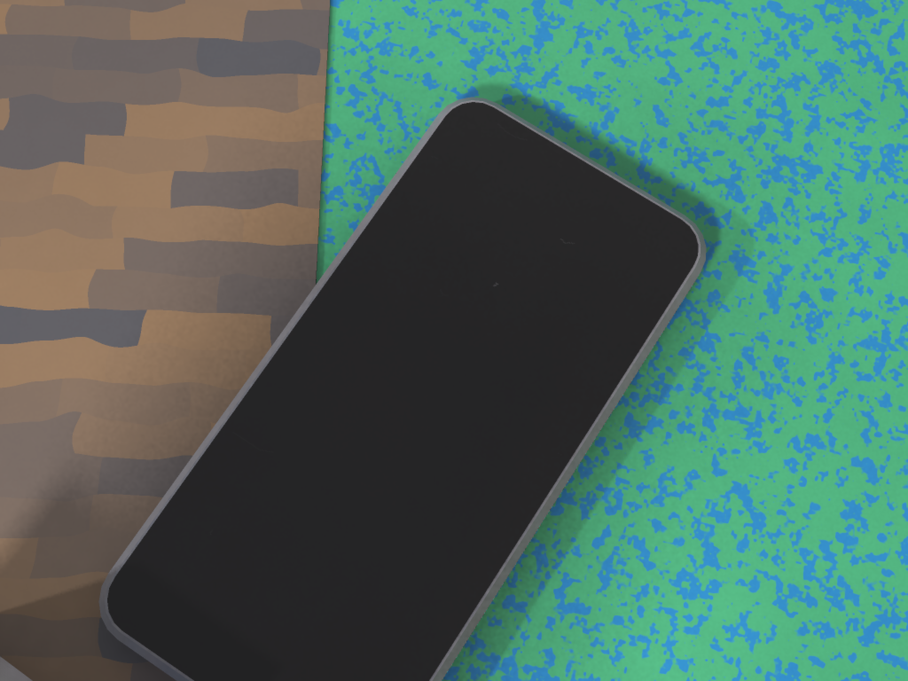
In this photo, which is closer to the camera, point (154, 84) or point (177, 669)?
point (177, 669)

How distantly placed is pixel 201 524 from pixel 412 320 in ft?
0.201

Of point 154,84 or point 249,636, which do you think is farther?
point 154,84

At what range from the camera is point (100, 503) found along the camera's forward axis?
286mm

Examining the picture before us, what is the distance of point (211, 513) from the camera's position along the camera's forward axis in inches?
10.94

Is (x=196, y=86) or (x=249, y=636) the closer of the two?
(x=249, y=636)

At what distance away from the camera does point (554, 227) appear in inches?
11.66

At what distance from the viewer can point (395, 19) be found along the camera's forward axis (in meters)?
0.320

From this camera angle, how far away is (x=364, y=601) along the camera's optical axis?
0.896 feet

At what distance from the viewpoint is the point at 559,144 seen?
0.991ft

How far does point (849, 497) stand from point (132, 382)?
15.6 centimetres

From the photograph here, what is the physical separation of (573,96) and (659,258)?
0.047 m

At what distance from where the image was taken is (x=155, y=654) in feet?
0.886

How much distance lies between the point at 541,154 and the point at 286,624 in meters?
0.116

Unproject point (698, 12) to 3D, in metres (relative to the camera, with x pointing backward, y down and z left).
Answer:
(-0.322, -0.078, -0.058)

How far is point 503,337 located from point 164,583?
87mm

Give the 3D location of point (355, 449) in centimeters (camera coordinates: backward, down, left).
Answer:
(-28.2, 2.3, 2.1)

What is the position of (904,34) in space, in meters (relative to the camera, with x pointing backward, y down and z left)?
(-0.321, -0.073, -0.107)

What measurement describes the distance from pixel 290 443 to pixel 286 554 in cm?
2.3

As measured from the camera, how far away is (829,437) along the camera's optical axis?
0.963 feet

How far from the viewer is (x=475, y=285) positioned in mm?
292
